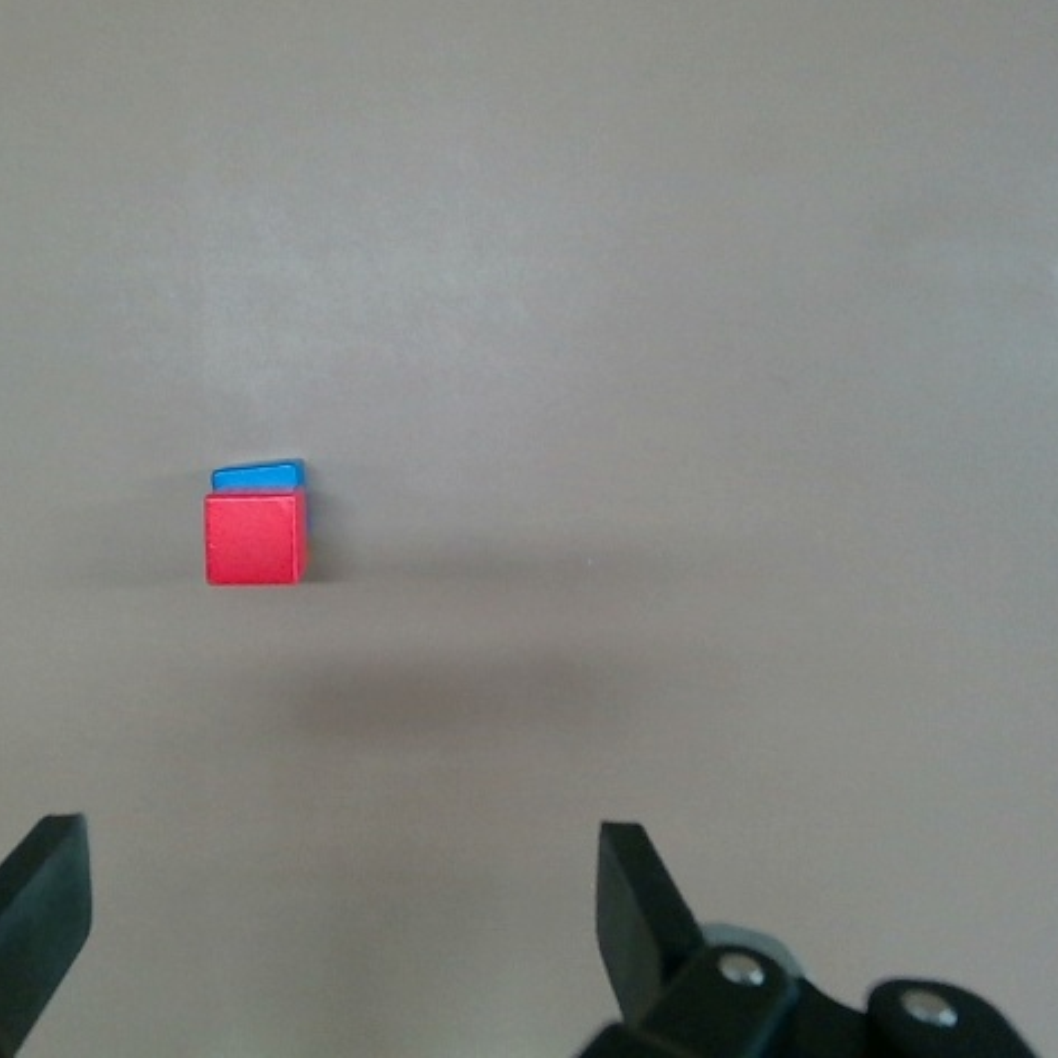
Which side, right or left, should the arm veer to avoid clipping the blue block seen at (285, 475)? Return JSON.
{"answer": "right"}
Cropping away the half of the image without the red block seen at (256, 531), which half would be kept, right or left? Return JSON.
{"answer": "left"}
